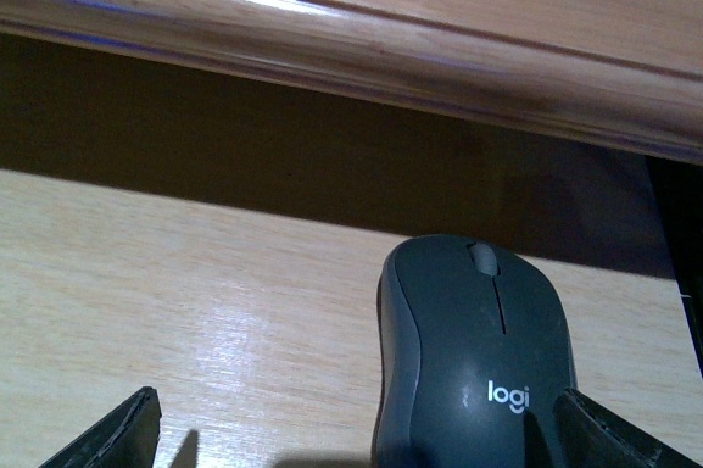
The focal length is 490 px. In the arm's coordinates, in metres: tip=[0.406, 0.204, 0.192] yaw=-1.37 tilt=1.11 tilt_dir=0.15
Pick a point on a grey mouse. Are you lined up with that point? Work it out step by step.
Grey mouse: pixel (476, 352)
Going straight down, the gripper lands at: (320, 466)
Offset right in the picture: about 0.037 m
Offset up in the picture: about 0.023 m
Picture right, in the arm's axes = (cos(yaw), sin(yaw)) = (cos(-1.37), sin(-1.37)) = (0.199, -0.980)
Picture up, in the arm's axes = (-sin(yaw), cos(yaw)) = (0.980, 0.199)
Move = offset right * picture right + offset up * picture up = 0.037 * (0.199, -0.980) + 0.023 * (0.980, 0.199) = (0.030, -0.032) m
Target = tip + move = (0.406, 0.204) + (0.030, -0.032) = (0.436, 0.172) m
Distance to move = sqrt(0.030^2 + (-0.032)^2) = 0.044 m
Lined up (within 0.02 m)? 0.044 >= 0.02, so no
